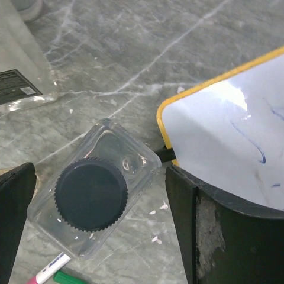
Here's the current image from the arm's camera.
1. How far away along the pointing direction is the whiteboard near column 247, row 130 from the gripper fingertips? (in millimetres)
About 66 millimeters
2. In this wrist-cam shot, is the whiteboard near column 247, row 130 right of the fingers?
Yes
3. L/R offset to the dark cap near column 92, row 194 from the tips? (in millimetres)
Left by 5 millimeters
